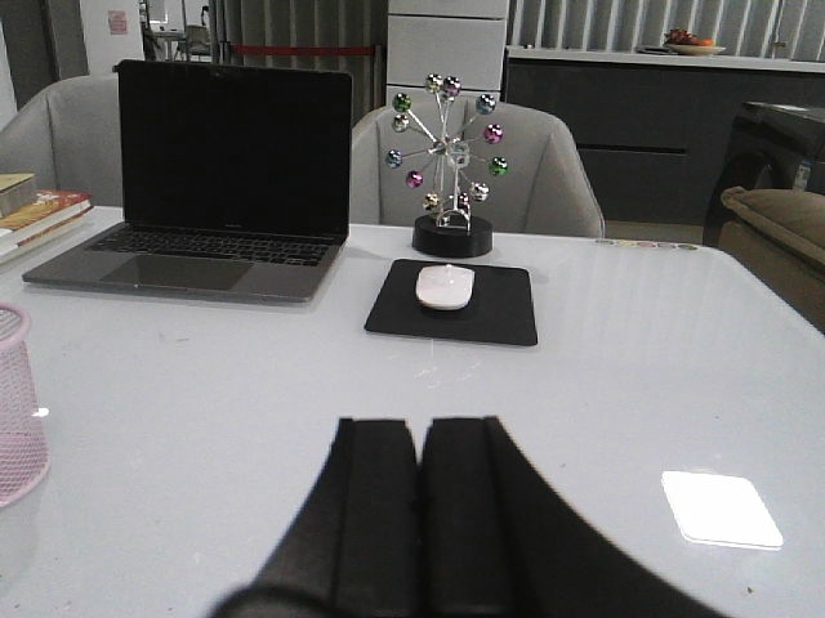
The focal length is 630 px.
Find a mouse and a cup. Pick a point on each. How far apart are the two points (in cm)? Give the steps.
Mouse: at (442, 286), depth ≈ 65.8 cm
Cup: at (23, 451), depth ≈ 37.4 cm
Offset in the image plane ≈ 27.9 cm
Depth offset = 65.8 - 37.4 = 28.4 cm
Straight-line distance = √(offset in the image plane² + depth offset²) = √(27.9² + 28.4²) = 39.8 cm
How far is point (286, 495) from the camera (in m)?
0.394
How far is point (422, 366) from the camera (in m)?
0.550
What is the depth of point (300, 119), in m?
0.813
